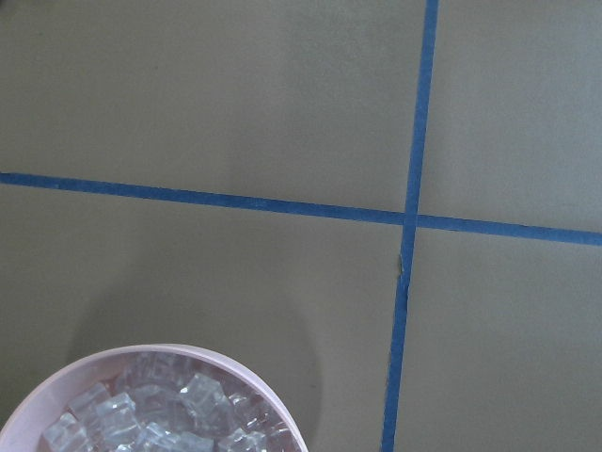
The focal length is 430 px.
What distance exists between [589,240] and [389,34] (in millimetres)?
228

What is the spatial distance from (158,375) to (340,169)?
20.2 cm

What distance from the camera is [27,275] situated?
356 mm

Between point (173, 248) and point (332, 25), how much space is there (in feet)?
0.729

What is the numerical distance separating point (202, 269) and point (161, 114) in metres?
0.132

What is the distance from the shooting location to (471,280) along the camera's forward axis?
343mm

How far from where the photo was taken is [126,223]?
355mm

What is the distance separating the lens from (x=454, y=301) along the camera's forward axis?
343mm

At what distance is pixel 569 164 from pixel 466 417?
21.5 cm

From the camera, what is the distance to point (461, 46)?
35.0cm

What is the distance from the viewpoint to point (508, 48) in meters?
0.349

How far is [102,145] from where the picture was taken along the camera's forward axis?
0.358 meters

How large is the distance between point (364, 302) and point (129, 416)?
186mm

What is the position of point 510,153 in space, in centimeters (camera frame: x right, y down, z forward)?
(16.5, -5.7, 34.6)

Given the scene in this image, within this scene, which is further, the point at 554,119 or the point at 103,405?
the point at 554,119

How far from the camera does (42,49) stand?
36.3 cm

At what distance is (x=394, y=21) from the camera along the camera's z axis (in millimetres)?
353

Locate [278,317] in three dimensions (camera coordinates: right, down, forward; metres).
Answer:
(-0.019, 0.074, 0.347)

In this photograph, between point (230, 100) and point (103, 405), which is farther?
point (230, 100)

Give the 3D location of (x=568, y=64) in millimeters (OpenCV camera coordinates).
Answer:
(213, -128, 347)

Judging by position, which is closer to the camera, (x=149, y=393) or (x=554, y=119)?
(x=149, y=393)
